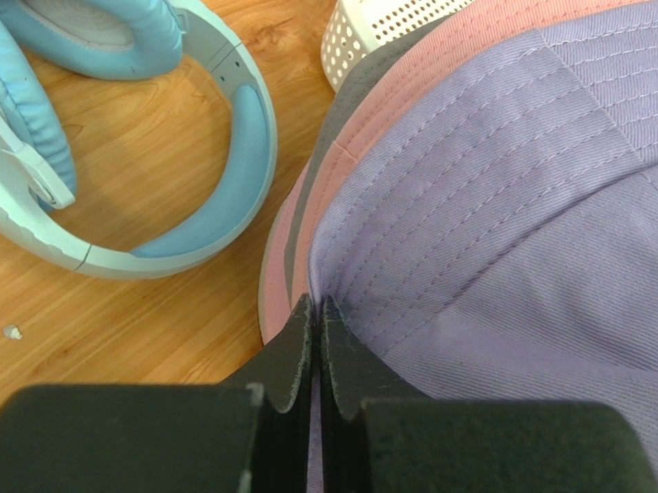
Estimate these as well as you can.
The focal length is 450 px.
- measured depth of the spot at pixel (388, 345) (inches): 5.5
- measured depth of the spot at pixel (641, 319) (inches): 4.9
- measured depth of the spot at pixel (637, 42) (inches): 5.7
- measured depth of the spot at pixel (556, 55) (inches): 5.6
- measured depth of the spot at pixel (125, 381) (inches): 10.4
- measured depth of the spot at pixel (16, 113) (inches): 7.5
